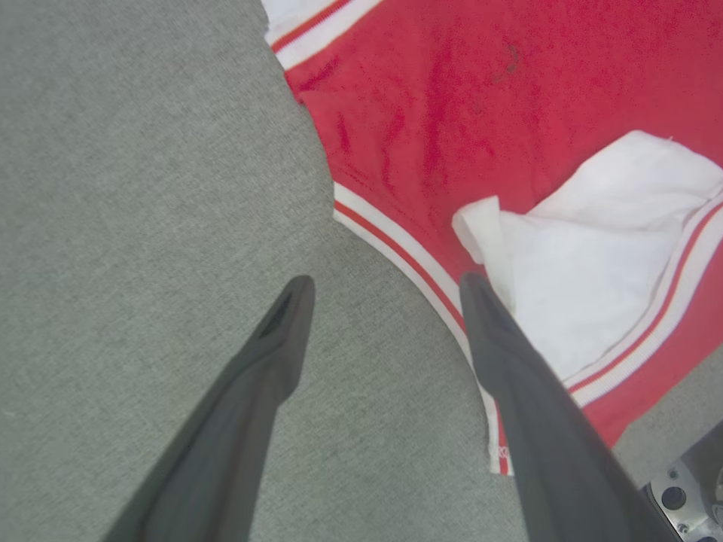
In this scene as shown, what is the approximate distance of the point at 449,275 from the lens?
0.17 meters

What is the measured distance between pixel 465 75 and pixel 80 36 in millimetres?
201

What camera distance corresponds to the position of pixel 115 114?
19.1 centimetres

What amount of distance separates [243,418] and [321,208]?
123mm

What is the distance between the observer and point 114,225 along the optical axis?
190 millimetres

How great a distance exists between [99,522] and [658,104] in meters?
0.35

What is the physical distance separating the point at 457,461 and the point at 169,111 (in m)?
0.22

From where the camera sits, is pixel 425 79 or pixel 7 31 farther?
pixel 7 31

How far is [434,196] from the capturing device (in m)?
0.17

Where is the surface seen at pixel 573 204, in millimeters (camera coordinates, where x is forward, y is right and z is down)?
(156, 96, -30)

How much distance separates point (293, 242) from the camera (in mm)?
179

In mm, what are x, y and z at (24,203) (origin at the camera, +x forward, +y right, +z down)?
(197, -171, -34)

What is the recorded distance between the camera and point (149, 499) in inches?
2.18

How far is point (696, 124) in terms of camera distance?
0.16 m

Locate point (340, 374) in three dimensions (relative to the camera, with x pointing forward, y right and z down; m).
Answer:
(0.179, -0.009, 0.049)

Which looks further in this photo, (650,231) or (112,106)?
(112,106)

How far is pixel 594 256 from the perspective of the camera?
0.15 metres

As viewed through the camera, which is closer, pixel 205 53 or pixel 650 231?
pixel 650 231

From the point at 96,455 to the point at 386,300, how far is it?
163 mm

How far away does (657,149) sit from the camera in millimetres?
148

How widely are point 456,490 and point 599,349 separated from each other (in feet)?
0.32
